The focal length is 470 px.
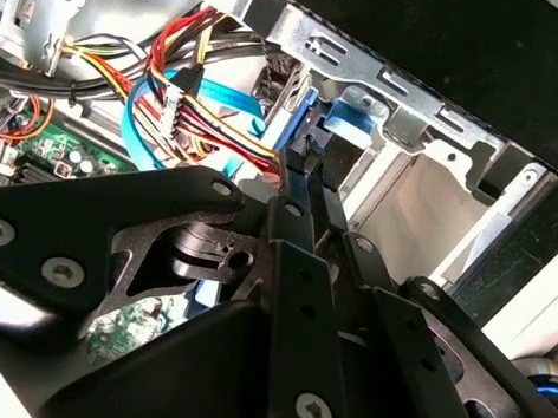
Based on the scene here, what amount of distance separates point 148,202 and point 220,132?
8.3 centimetres

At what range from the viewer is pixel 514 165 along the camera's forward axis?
0.513 ft

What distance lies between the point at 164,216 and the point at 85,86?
8.38 inches

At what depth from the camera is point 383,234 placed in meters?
0.307

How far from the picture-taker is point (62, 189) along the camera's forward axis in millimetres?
85

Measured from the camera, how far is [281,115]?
176 mm

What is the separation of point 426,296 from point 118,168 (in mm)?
268

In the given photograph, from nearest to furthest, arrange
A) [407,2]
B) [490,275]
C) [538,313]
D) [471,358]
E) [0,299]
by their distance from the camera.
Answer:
[0,299] → [471,358] → [407,2] → [490,275] → [538,313]

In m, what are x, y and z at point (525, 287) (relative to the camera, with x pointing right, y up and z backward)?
(0.089, -0.028, -0.168)

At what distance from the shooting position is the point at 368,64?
0.145 m

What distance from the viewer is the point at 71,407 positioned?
0.192ft

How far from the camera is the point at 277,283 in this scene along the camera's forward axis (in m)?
0.087

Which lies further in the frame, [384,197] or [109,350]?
[109,350]

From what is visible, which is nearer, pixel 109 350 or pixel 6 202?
pixel 6 202

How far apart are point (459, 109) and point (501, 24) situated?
2.6cm

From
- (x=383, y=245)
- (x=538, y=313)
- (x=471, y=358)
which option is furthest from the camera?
(x=538, y=313)

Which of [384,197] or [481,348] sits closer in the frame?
[481,348]

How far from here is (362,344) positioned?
0.093 meters

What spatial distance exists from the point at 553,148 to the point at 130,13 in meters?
0.260

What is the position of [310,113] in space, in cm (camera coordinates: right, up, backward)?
(1.1, 3.5, -17.1)

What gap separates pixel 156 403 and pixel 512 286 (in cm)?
14.5

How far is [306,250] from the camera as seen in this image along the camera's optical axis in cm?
10.8

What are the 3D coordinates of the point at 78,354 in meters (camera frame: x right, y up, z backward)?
(-0.031, -0.023, -0.072)
